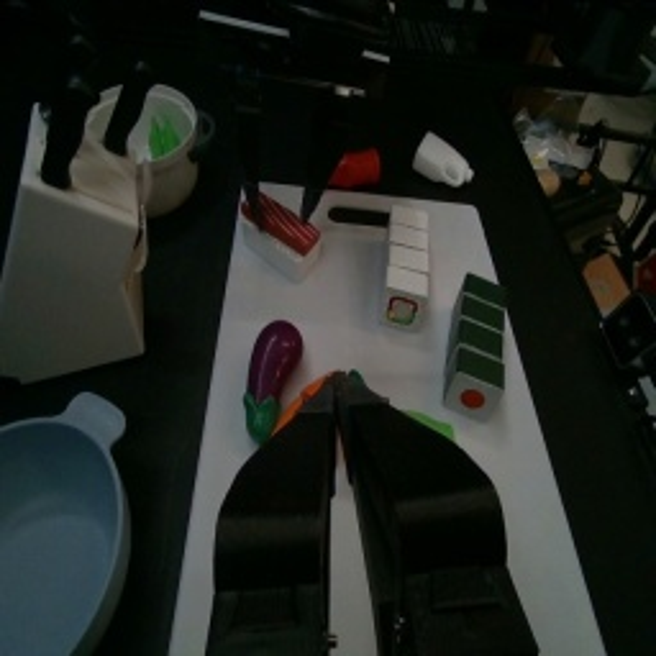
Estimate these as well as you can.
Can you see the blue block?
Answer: No.
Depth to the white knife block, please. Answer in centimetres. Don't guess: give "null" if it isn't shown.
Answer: 24.9
